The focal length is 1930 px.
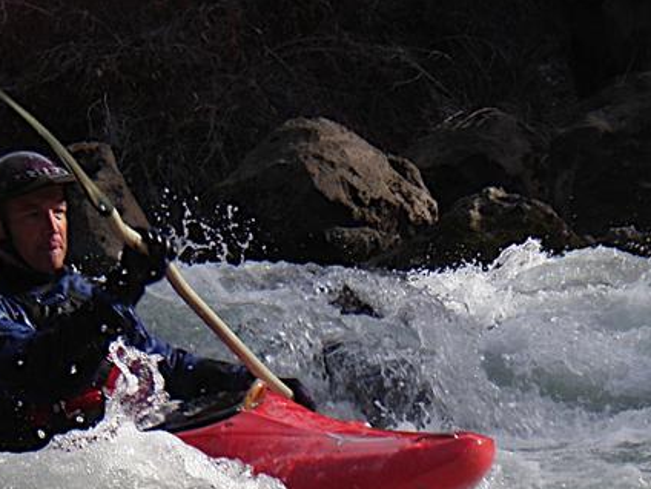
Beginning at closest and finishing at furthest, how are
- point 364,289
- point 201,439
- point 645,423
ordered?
1. point 201,439
2. point 645,423
3. point 364,289

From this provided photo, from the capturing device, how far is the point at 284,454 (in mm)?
4622

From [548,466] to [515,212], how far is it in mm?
3384

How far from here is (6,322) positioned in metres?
4.67

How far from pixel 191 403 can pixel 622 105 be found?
231 inches

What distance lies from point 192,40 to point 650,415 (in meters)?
6.31

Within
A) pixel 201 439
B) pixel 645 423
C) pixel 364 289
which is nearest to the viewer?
pixel 201 439

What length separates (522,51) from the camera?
1341 cm

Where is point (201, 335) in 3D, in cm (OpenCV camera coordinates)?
(-51, 37, 789)

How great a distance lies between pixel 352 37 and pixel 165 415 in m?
8.42

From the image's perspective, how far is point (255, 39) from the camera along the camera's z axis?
12855 mm

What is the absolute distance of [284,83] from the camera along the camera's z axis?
1252 centimetres

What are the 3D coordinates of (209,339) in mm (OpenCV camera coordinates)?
(-471, 383, 7828)

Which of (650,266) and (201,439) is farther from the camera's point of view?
(650,266)

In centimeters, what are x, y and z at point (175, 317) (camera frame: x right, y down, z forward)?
(-63, 31, 809)

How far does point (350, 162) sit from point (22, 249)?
4997 mm

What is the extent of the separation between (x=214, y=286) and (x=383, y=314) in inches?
36.8

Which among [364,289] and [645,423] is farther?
[364,289]

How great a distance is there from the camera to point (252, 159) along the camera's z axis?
9.98 meters

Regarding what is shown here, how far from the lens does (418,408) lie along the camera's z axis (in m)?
7.17

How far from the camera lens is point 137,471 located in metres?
4.55

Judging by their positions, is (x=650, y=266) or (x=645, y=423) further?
(x=650, y=266)

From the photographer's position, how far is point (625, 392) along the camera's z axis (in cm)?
715
